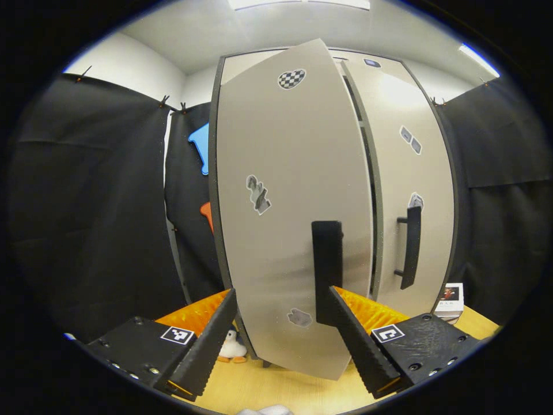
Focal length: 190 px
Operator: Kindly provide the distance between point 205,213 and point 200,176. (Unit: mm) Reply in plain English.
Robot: The real-world distance between point 205,213 and point 200,176 is approximately 246 mm.
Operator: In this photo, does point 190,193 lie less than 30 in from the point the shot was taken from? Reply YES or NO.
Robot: NO
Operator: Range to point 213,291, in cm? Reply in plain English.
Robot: The distance from the camera to point 213,291 is 101.0 cm.
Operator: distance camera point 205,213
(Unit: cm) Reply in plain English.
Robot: The distance between the lens and point 205,213 is 98.3 cm.
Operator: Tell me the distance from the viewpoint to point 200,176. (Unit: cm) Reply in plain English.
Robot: Relative to the camera, point 200,176 sits at a depth of 98.1 cm.
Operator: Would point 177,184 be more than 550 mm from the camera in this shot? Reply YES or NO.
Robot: YES
